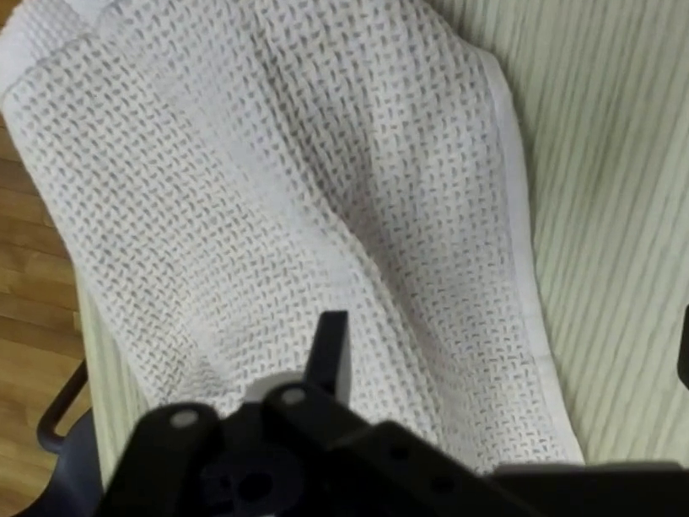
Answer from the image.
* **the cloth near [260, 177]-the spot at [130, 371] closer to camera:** the cloth near [260, 177]
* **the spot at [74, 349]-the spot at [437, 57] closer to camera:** the spot at [437, 57]
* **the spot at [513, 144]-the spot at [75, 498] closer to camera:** the spot at [513, 144]
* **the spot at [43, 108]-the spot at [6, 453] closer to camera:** the spot at [43, 108]
